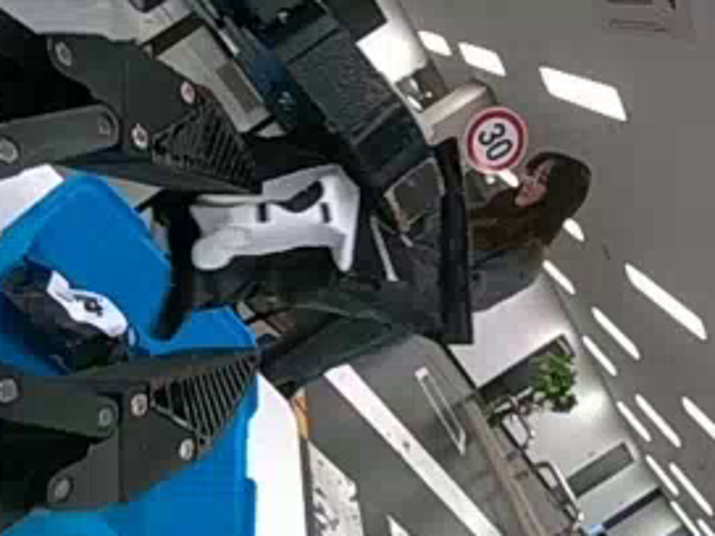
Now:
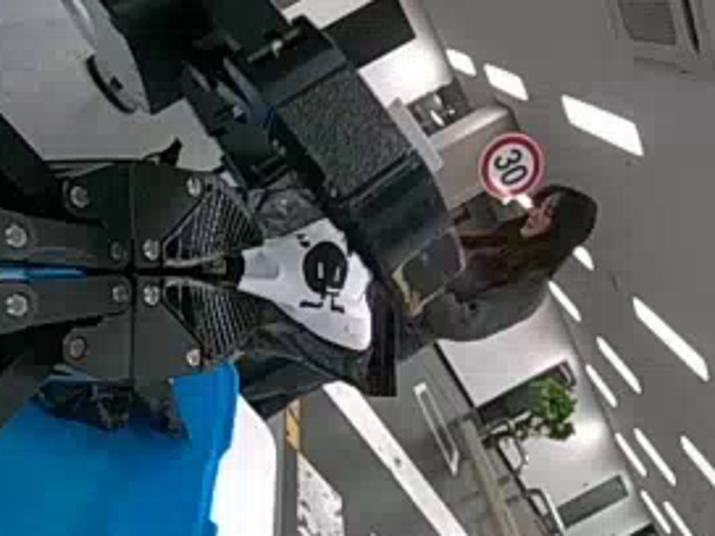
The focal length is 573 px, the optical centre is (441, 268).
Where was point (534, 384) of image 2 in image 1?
[534, 360]
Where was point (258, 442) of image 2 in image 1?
[280, 419]
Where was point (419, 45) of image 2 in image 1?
[391, 30]
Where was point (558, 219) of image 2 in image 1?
[551, 187]
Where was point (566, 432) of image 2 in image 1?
[569, 404]
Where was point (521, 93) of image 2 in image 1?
[499, 68]
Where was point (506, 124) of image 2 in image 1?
[485, 102]
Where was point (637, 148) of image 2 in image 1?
[620, 114]
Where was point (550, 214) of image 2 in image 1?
[545, 181]
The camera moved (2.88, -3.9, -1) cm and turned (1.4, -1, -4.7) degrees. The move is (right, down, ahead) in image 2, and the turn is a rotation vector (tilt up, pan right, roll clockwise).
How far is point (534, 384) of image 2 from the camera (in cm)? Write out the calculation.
In image 1: (534, 360)
Lens distortion: small
With the camera's turn undone = (534, 360) rotated by (-1.4, 1, 4.7) degrees = (536, 382)
Shift in x = 536 - 534 = 2 px, too small to triangulate
Depth by eye ≈ 851.3 cm
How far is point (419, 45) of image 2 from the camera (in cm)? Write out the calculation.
In image 1: (391, 30)
Lens distortion: small
With the camera's turn undone = (391, 30) rotated by (-1.4, 1, 4.7) degrees = (420, 44)
Shift in x = 420 - 419 = 1 px, too small to triangulate
Depth by eye ≈ 786.6 cm
